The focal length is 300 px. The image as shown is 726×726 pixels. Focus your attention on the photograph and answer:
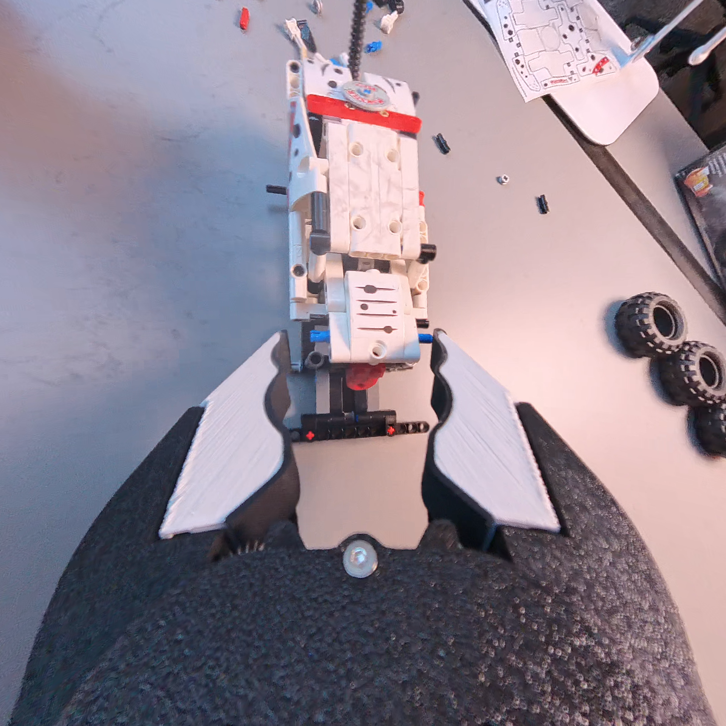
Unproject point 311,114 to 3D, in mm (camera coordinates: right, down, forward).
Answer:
(-23, -109, 134)

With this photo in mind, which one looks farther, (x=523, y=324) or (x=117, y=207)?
(x=523, y=324)

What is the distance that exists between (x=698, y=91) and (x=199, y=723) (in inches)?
98.46

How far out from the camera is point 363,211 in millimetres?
131

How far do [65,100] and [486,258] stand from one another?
0.297 meters

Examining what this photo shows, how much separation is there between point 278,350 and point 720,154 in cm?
46.2

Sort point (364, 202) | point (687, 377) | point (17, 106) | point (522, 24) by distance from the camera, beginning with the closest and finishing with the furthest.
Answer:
point (364, 202), point (17, 106), point (687, 377), point (522, 24)

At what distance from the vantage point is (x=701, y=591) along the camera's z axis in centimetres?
24.4

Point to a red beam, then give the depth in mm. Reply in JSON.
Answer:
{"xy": [363, 114], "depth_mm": 138}

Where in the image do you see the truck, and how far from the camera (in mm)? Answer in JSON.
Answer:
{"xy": [361, 220], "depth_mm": 131}

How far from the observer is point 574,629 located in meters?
0.044

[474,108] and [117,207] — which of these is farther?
[474,108]

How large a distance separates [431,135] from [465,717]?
12.68 inches

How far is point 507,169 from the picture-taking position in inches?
10.65

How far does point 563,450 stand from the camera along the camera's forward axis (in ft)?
0.251

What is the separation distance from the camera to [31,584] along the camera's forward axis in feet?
0.473

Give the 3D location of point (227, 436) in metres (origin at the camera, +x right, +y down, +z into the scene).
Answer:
(-0.036, 0.019, 0.080)

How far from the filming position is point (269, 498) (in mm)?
67

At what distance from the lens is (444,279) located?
0.234 m
